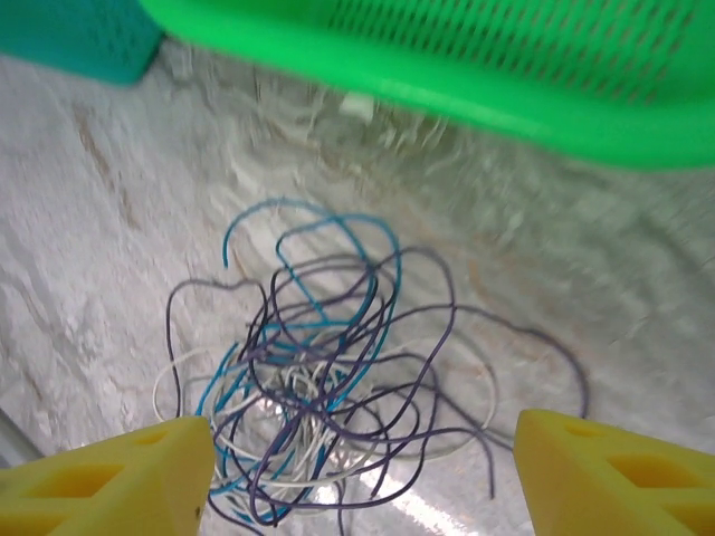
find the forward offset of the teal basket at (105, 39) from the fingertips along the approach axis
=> Close to 218 mm.
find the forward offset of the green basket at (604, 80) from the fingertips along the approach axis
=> Close to 137 mm.
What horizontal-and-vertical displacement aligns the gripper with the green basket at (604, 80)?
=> Translate 107 mm to the right and 66 mm up.
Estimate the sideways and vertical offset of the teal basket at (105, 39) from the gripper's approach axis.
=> The in-plane displacement from the gripper axis to the teal basket at (105, 39) amounts to 149 mm to the left and 85 mm up.
